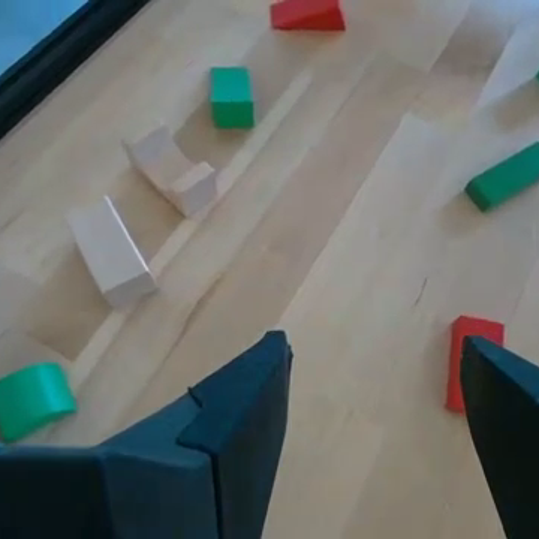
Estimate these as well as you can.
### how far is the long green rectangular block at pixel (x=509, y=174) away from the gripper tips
31.1cm

